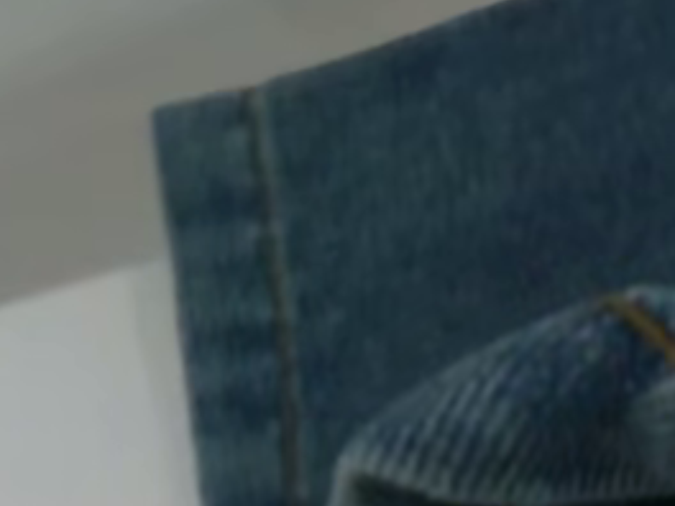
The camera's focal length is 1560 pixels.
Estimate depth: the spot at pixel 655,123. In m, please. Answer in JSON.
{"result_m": 0.243}
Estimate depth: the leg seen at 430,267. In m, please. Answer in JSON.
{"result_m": 0.237}
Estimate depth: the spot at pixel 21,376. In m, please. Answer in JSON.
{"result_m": 0.250}
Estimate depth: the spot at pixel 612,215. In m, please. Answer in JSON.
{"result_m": 0.238}
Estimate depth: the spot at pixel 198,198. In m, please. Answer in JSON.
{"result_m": 0.245}
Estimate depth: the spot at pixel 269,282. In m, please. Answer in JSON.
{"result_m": 0.239}
